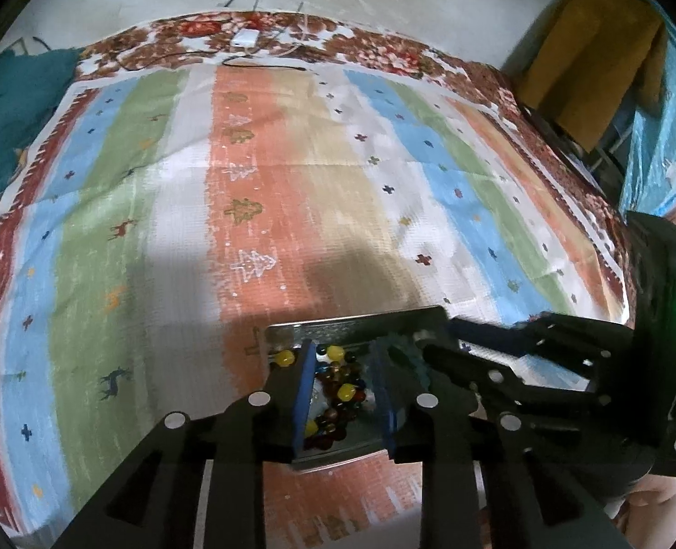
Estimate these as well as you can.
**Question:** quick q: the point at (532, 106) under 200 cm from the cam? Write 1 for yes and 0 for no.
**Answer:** 1

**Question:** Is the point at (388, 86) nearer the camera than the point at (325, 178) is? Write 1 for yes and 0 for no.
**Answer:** 0

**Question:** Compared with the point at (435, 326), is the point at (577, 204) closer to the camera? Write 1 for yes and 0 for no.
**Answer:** 0

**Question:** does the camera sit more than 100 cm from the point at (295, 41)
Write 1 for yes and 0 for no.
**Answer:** 0

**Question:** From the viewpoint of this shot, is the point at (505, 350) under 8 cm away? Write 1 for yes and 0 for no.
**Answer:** 0

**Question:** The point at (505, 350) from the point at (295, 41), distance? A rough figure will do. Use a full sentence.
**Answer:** A straight line from the point at (505, 350) to the point at (295, 41) would be 88 cm long.

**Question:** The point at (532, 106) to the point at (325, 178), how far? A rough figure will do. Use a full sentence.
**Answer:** The 3D distance between the point at (532, 106) and the point at (325, 178) comes to 119 cm.

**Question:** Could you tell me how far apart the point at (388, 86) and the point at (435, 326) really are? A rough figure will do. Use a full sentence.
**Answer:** A straight line from the point at (388, 86) to the point at (435, 326) would be 65 cm long.

